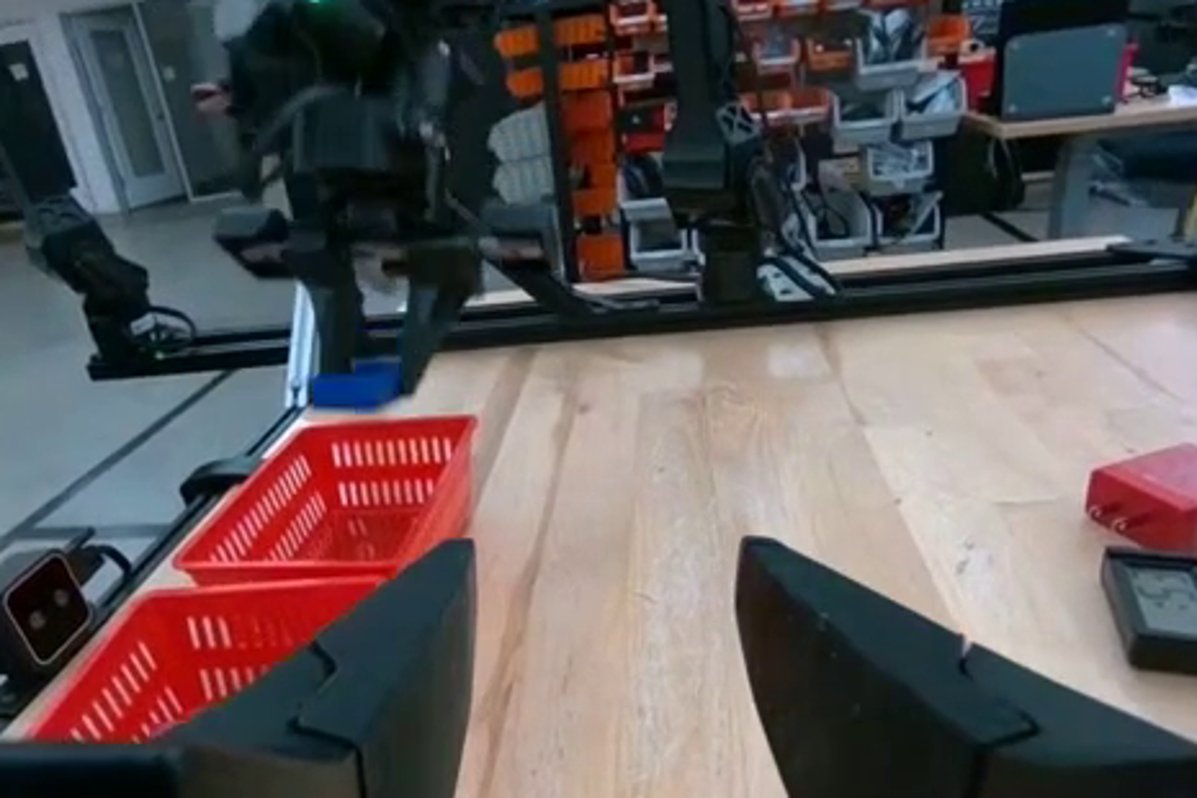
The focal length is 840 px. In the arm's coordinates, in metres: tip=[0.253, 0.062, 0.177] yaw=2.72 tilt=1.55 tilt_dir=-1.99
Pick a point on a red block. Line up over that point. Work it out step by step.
Red block: at (1180, 498)
Going straight down, the gripper lands: below the picture
Offset right in the picture ~ 0.258 m
Offset up in the picture ~ 0.233 m
Picture right, in the arm's axes = (cos(yaw), sin(yaw)) = (cos(2.72), sin(2.72)) = (-0.912, 0.409)
Picture up, in the arm's axes = (-sin(yaw), cos(yaw)) = (-0.409, -0.912)
Move = offset right * picture right + offset up * picture up = 0.258 * (-0.912, 0.409) + 0.233 * (-0.409, -0.912) = (-0.331, -0.107) m
Target = tip + move = (0.253, 0.062) + (-0.331, -0.107) = (-0.078, -0.045) m
Length of the move = sqrt((-0.331)**2 + (-0.107)**2) = 0.348 m
Lined up before moving (within 0.02 m)? 0.348 >= 0.02, so no
